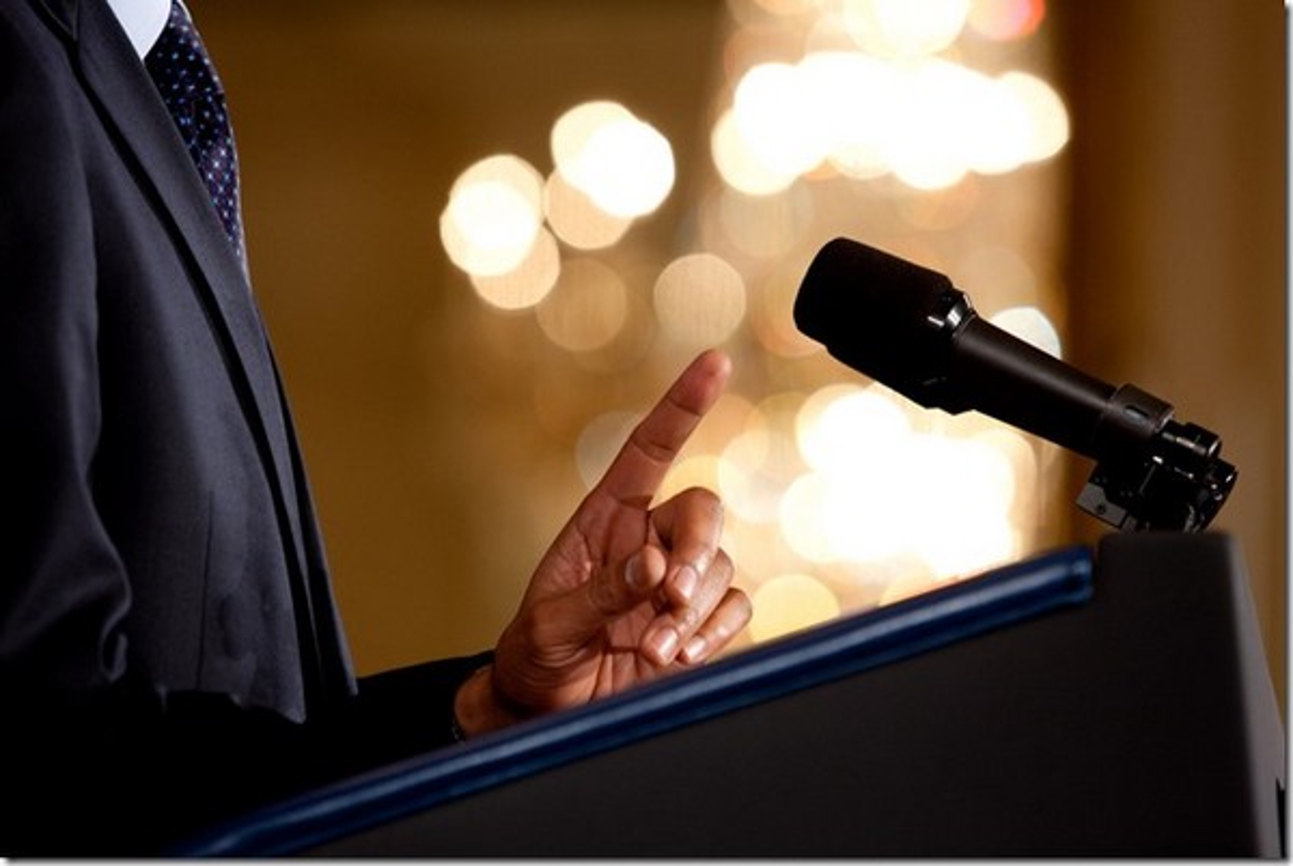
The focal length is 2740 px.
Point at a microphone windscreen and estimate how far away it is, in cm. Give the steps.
Location: (878, 315)
Opposite edges: (811, 263), (944, 367)
Span in pixels = √((944 − 811)² + (367 − 263)²) = 169 px
Actual span ≈ 7.3 cm
Distance from the camera = focal length × actual span / span in pixels = 2740 × 7.3 / 169 = 118.4 cm
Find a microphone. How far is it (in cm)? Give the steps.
Location: (1011, 384)
Opposite edges: (809, 272), (1222, 500)
Span in pixels = √((1222 − 809)² + (500 − 272)²) = 472 px
Actual span ≈ 19.4 cm
Distance from the camera = focal length × actual span / span in pixels = 2740 × 19.4 / 472 = 112.6 cm
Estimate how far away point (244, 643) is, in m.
1.272
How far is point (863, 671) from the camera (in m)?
0.876
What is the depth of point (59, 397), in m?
1.117
